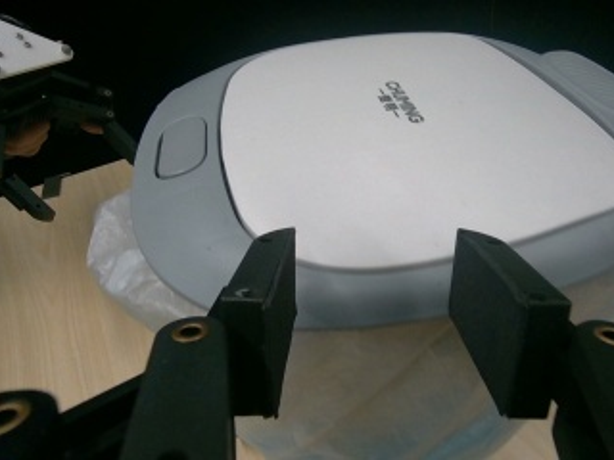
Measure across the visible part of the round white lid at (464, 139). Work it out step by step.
Actual size ≈ 14.9 cm
Edge pixels: (226, 173), (593, 121)
Apparent size = √((593 − 226)² + (173 − 121)²) = 371 px
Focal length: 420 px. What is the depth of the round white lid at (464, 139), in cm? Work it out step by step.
Distance from the camera = focal length × actual size / apparent size = 420 × 14.9 / 371 = 16.9 cm
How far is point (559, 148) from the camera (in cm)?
15.8
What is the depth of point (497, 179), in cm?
14.6
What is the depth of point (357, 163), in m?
0.155
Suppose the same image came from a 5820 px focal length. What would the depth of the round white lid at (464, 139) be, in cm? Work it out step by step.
Distance from the camera = focal length × actual size / apparent size = 5820 × 14.9 / 371 = 233.7 cm
